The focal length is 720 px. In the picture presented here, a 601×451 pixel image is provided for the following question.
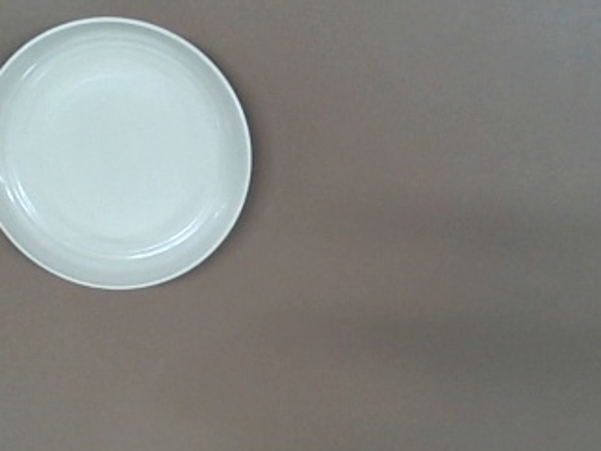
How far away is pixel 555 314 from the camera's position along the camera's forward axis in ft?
1.984

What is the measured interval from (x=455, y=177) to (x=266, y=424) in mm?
257

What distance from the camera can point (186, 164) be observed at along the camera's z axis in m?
0.533

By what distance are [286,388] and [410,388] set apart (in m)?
0.104

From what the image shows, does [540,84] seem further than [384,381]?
No

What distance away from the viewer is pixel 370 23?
524 millimetres

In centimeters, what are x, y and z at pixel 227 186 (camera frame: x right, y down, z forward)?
(-5.5, -2.9, 53.2)

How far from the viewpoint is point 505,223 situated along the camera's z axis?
578mm

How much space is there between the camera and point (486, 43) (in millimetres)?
537

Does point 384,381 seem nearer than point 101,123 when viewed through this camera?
No

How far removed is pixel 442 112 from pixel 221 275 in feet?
0.685

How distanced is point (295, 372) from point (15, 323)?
0.233 metres

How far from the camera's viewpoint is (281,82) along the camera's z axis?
0.529 meters

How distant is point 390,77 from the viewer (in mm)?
537

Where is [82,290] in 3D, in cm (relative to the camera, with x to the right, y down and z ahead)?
(-17.5, 5.2, 56.0)

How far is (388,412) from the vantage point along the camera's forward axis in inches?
24.27

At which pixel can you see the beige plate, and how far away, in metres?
[112,151], 0.525 metres

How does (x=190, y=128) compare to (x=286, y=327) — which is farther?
(x=286, y=327)
